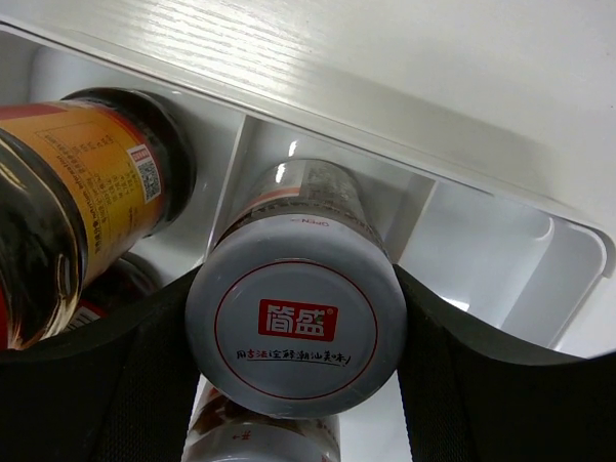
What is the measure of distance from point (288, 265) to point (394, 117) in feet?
0.377

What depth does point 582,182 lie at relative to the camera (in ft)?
0.629

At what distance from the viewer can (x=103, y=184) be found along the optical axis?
121mm

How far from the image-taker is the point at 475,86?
0.178 meters

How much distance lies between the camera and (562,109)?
18.0cm

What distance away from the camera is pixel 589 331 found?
22.1 centimetres

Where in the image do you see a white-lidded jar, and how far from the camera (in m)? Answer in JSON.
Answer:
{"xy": [296, 329], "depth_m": 0.104}

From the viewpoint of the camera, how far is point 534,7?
0.166 meters

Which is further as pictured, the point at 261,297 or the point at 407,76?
the point at 407,76

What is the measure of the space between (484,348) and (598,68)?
169mm

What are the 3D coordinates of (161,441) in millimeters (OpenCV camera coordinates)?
(-36, 51, 99)

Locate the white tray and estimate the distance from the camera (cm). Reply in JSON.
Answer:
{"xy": [476, 248], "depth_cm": 20.1}

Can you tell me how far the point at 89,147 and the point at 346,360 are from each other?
0.099 m

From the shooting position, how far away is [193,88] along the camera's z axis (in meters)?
0.144

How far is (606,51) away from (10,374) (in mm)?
229

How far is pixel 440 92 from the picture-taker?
0.590ft

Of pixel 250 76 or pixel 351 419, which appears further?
pixel 351 419

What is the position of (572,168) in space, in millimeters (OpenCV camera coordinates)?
(128, -30, 189)

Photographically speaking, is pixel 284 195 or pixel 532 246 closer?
pixel 284 195
